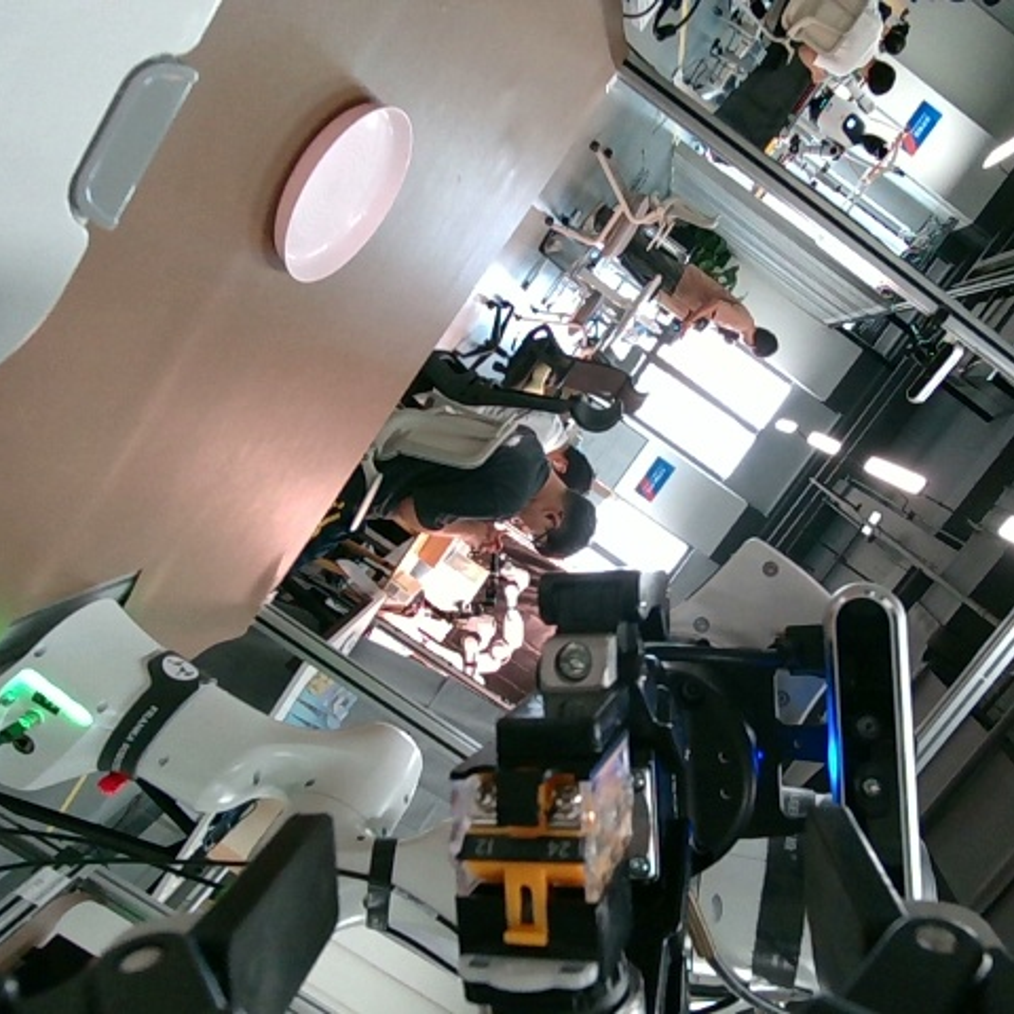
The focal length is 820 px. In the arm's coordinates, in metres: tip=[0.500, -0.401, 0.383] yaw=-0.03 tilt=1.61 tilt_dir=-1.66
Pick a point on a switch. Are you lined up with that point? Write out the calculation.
Switch: at (560, 856)
Going straight down, the gripper lands at: (576, 825)
Offset right in the image ≈ -0.007 m
Offset up in the image ≈ 0.002 m
Image right, in the arm's axes = (cos(yaw), sin(yaw)) = (cos(-0.03), sin(-0.03)) = (1.000, -0.030)
Image up, in the arm's axes = (-sin(yaw), cos(yaw)) = (0.030, 1.000)
Move = offset right × image right + offset up × image up = -0.007 × (1.000, -0.030) + 0.002 × (0.030, 1.000) = (-0.007, 0.002) m
Target = tip + move = (0.500, -0.401) + (-0.007, 0.002) = (0.493, -0.399) m
Distance to move = √((-0.007)² + 0.002²) = 0.007 m
Lined up (within 0.02 m)? 0.007 < 0.02, so yes
